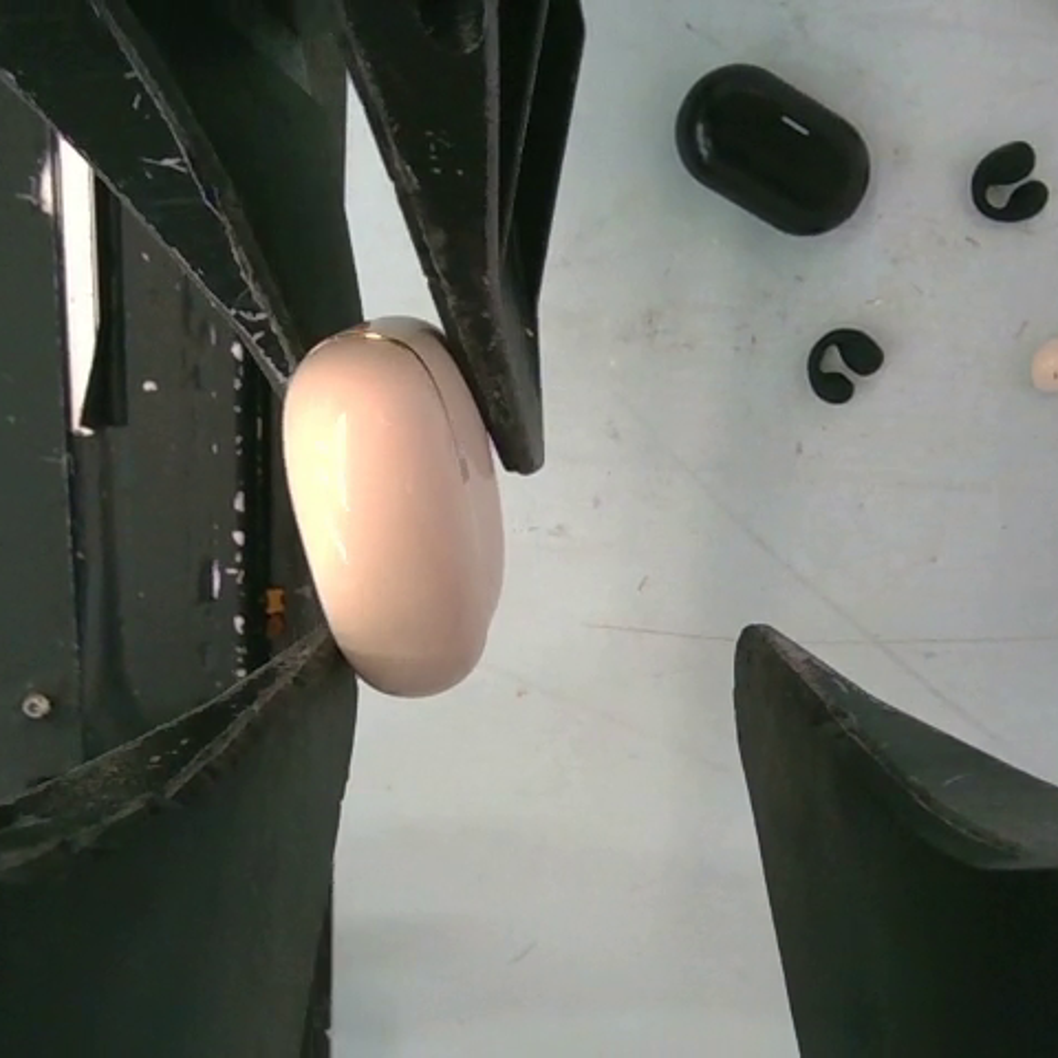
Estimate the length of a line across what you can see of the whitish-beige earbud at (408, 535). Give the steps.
Actual size ≈ 5.5 cm
Edge pixels: (352, 329), (449, 687)
Apparent size = √((449 − 352)² + (687 − 329)²) = 371 px
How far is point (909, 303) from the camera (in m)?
0.338
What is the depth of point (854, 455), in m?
0.351
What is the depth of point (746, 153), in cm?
30.1
